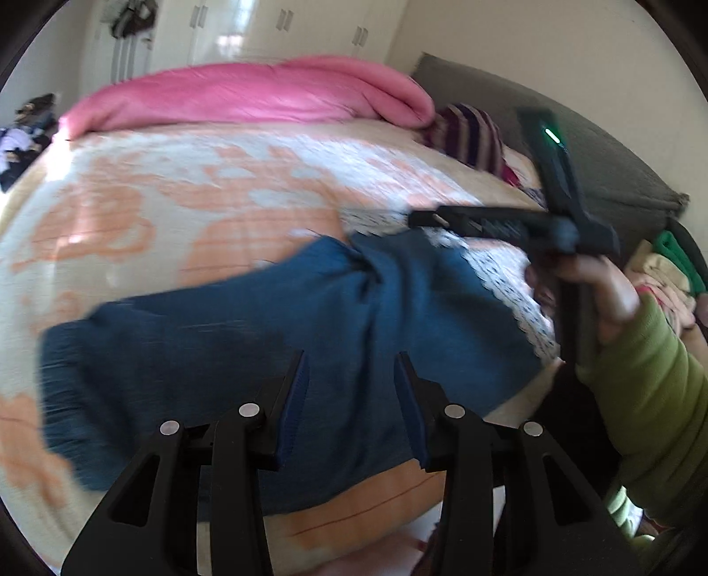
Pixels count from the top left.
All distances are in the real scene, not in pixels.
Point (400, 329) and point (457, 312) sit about 0.081 meters from each other.
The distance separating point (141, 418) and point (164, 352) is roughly 0.054 meters.
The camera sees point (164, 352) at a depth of 0.153 meters.
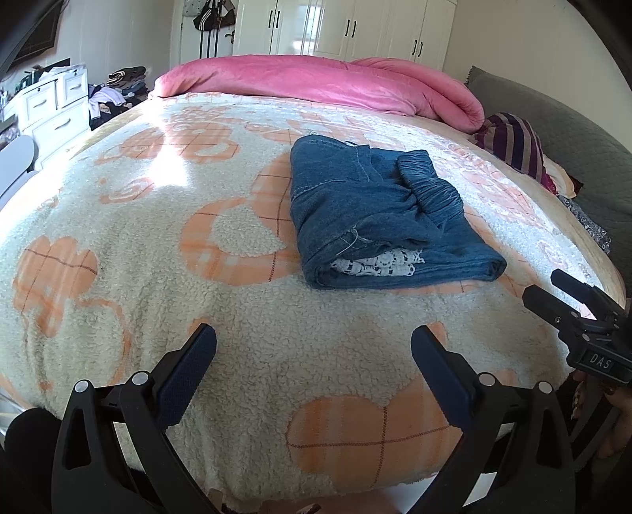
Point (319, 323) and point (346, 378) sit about 0.035 meters from each other.
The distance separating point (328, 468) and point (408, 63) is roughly 1.437 meters.
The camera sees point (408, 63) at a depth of 0.862 meters.
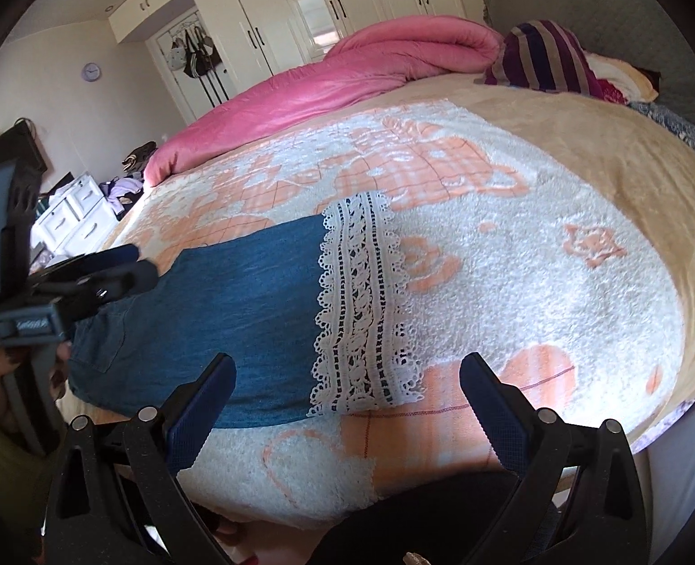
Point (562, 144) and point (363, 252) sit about 0.381 meters from each other.
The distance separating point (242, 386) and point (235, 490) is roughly 0.082 meters.
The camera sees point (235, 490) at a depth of 0.142 meters.
